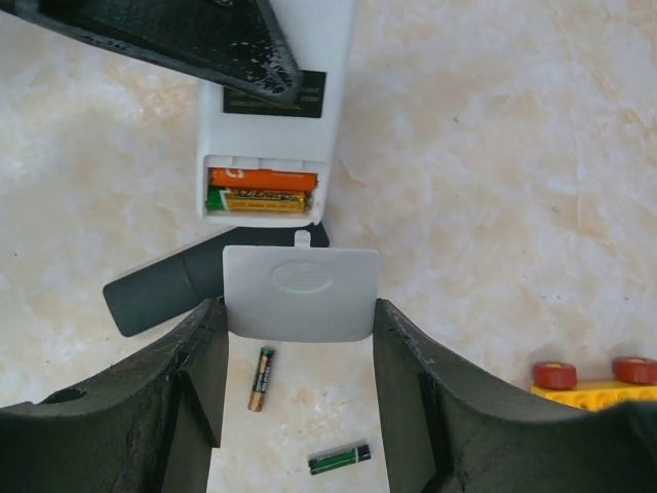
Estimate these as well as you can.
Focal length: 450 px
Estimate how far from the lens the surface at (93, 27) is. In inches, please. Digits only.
4.9
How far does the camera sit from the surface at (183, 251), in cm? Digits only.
29.3
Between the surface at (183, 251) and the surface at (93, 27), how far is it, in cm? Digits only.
18.4
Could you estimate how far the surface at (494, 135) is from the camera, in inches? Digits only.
13.2
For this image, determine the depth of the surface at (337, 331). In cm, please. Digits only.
14.4
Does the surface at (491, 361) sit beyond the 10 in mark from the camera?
Yep.
